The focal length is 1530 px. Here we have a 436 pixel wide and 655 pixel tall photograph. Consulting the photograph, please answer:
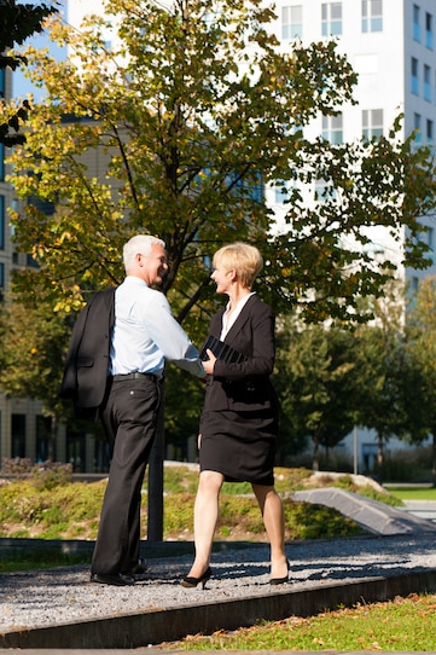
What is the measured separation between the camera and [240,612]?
815 centimetres

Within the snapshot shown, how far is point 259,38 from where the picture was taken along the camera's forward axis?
20.0 m

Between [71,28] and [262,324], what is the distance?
1189cm

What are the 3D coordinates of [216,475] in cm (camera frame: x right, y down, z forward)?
(-1, 87, 897)

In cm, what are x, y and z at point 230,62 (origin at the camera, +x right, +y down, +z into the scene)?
(15, -332, 1910)

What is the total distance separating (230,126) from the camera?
1851 centimetres

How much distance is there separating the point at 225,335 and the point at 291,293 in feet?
30.3

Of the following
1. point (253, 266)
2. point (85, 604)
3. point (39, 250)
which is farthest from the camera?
point (39, 250)

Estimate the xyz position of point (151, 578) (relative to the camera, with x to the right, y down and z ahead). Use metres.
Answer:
(-0.42, 1.58, 9.63)

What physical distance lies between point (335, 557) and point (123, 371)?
12.9 ft

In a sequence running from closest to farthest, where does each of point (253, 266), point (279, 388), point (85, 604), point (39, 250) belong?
point (85, 604), point (253, 266), point (39, 250), point (279, 388)

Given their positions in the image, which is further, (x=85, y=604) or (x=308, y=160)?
(x=308, y=160)

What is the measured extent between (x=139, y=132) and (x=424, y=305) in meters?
54.9

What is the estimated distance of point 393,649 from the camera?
726 centimetres

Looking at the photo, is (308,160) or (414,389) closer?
(308,160)

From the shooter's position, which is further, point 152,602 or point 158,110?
point 158,110

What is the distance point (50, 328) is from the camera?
59763 mm

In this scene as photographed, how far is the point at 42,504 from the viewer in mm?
22143

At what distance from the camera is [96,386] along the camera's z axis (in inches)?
358

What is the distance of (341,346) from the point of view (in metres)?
64.4

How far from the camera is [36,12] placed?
1172 centimetres

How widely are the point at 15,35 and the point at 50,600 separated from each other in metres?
5.06

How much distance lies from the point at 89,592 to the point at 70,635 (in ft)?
5.72
